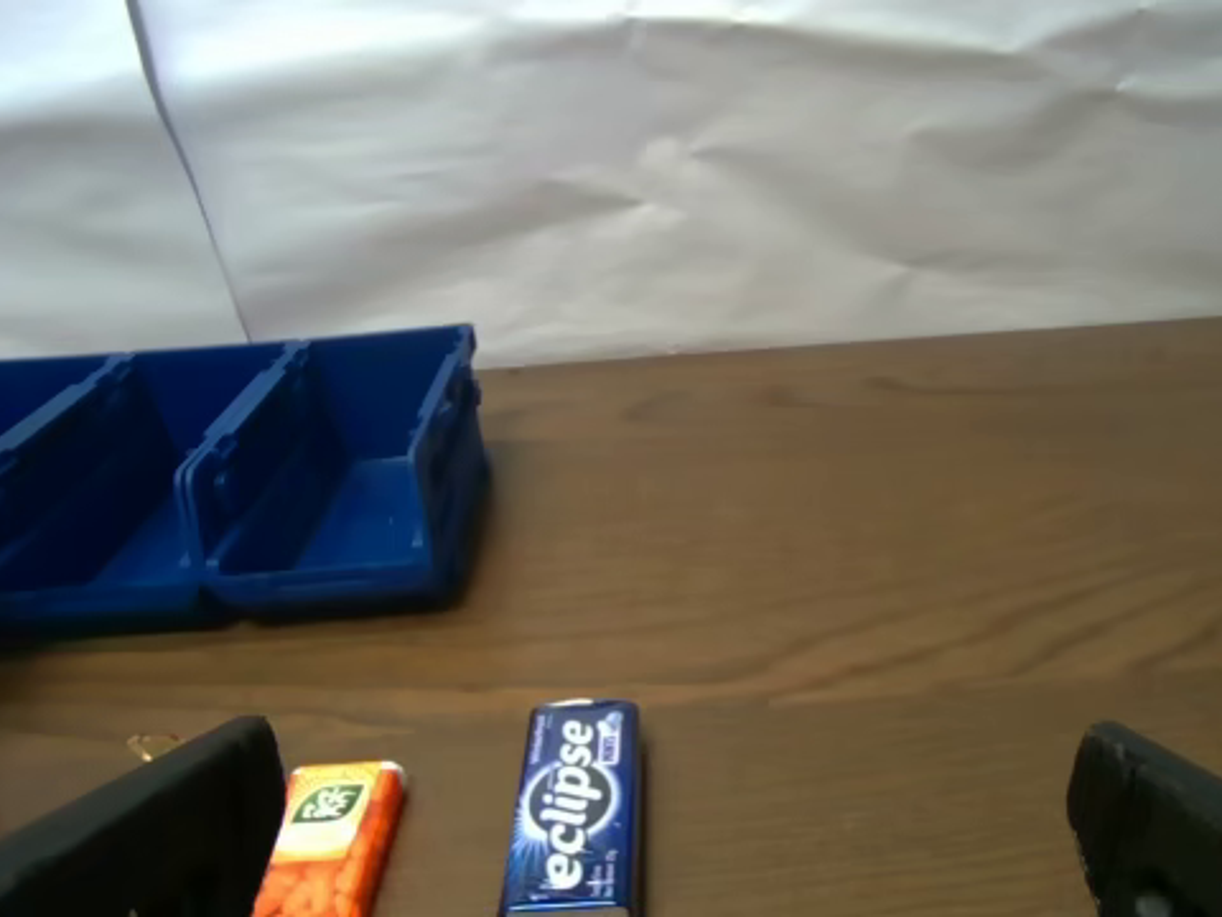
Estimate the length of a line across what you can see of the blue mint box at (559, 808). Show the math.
Real size ≈ 3.9 cm
Edges: (515, 808), (640, 808)
Size in the image = 640 − 515 = 125 px
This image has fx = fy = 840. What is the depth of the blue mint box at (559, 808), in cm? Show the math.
Distance = focal length × real size ÷ size in the image = 840 × 3.9 ÷ 125 = 26.2 cm
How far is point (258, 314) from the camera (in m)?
0.579
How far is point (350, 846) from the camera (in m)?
0.260
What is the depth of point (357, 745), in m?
0.318
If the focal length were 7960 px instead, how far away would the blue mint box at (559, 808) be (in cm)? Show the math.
Distance = focal length × real size ÷ size in the image = 7960 × 3.9 ÷ 125 = 248.4 cm
